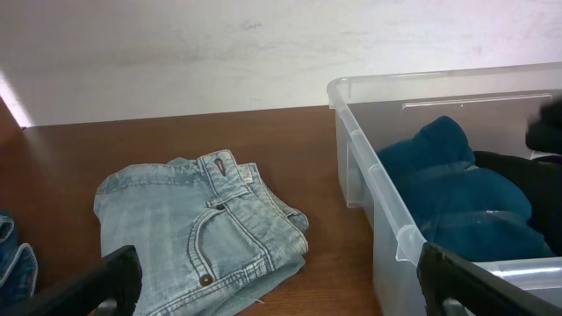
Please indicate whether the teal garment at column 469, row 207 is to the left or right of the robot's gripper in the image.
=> right
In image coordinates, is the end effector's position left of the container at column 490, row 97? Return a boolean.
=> True
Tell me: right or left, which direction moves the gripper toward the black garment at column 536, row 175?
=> right
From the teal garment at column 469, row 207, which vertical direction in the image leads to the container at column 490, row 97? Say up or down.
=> up
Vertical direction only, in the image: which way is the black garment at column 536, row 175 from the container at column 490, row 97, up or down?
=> down
